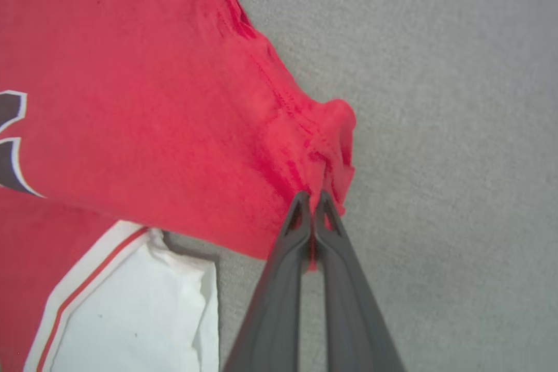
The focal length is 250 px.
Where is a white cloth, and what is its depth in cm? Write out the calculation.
Pixel: (142, 326)
Opposite edges: (83, 300), (217, 300)
Size in the image = 217 − 83 = 134 px
Real size ≈ 9.1 cm
Depth = focal length × real size / size in the image = 250 × 9.1 / 134 = 17.0 cm
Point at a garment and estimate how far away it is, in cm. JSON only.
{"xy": [146, 105], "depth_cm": 16.2}
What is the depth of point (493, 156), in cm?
20.2
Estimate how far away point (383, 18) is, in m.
0.197
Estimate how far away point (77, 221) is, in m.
0.164
